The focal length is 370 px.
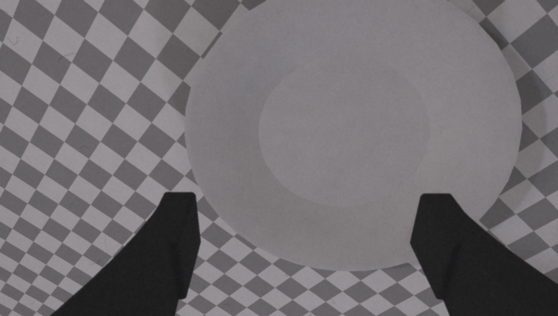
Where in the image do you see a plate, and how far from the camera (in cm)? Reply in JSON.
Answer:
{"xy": [349, 126], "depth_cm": 19.2}

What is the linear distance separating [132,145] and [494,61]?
0.191 m

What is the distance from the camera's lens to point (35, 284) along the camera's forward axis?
306mm

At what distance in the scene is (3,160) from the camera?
241mm

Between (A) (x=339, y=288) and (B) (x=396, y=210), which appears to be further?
(A) (x=339, y=288)

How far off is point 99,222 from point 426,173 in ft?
0.707

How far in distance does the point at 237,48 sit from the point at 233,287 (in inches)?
7.16

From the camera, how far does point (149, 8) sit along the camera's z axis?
0.179 m

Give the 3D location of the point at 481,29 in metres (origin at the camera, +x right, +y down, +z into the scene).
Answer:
(0.079, -0.050, 0.145)

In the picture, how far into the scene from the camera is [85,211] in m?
0.255

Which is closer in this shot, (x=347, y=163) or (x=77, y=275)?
(x=347, y=163)

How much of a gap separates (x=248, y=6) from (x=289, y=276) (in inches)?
7.02

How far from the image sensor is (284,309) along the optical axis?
0.280 metres

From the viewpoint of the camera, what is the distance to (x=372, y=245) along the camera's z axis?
216 mm

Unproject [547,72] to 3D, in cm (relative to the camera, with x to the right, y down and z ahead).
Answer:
(12.2, -3.9, 17.0)

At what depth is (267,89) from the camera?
0.612 feet

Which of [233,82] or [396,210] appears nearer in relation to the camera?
[233,82]

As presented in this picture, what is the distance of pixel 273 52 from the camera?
17.1 cm
